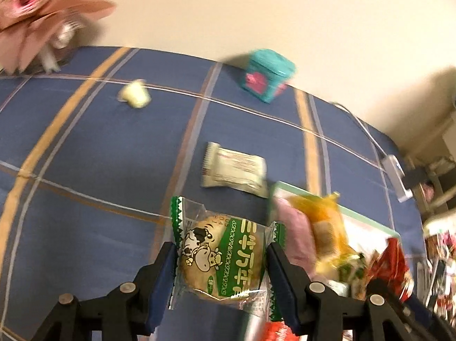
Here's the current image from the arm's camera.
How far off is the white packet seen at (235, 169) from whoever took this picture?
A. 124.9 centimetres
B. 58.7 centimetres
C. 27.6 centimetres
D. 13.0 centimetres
C.

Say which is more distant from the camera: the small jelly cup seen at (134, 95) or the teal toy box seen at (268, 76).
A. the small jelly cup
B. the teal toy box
B.

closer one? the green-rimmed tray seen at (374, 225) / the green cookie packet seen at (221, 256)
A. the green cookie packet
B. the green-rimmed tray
A.

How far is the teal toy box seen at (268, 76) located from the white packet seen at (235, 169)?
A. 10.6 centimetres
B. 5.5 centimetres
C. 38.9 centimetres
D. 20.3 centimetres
D.

